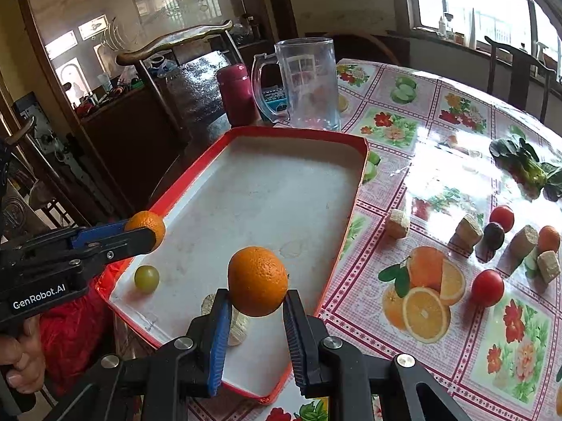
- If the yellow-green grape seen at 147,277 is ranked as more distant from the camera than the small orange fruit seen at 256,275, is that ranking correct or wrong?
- correct
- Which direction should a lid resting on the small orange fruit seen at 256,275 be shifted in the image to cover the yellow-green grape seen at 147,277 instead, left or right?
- left
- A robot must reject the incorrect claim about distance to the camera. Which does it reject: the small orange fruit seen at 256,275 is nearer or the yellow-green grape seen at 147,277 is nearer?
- the yellow-green grape is nearer
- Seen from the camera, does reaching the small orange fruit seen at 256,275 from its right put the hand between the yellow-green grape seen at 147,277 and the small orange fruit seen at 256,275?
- no
